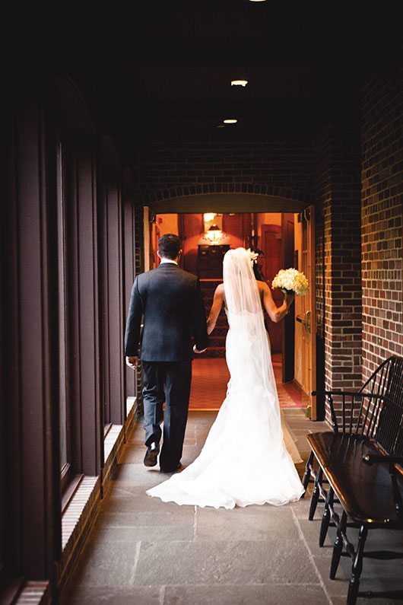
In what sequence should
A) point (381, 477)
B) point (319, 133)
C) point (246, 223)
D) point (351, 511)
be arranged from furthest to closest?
point (246, 223)
point (319, 133)
point (381, 477)
point (351, 511)

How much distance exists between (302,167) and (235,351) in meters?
3.50

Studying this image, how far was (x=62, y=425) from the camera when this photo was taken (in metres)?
4.35

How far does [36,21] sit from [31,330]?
4.17 ft

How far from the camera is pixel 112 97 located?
5648 millimetres

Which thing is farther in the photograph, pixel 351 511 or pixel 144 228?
pixel 144 228

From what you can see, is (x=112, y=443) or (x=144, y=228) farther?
(x=144, y=228)

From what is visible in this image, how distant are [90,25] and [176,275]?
6.45 feet

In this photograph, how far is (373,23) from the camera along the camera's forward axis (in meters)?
4.45

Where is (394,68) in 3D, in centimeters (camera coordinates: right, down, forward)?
(134, -162, 486)

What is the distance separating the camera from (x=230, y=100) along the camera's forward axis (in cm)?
659

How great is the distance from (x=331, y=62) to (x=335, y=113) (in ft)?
5.55

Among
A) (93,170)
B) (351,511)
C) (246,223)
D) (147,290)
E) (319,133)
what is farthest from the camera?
(246,223)

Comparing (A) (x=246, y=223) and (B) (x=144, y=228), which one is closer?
(B) (x=144, y=228)

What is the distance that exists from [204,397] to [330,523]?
4.86 m

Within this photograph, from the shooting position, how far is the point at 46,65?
3012mm

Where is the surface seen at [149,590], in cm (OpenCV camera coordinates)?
(-25, 138, 337)

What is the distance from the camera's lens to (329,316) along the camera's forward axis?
7.34 meters

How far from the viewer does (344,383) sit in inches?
285

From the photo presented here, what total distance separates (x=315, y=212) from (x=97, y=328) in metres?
4.07

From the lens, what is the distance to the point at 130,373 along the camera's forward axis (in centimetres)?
789

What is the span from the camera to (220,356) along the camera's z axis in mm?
13344

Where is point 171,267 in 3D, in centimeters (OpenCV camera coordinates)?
(-24, -28, 552)
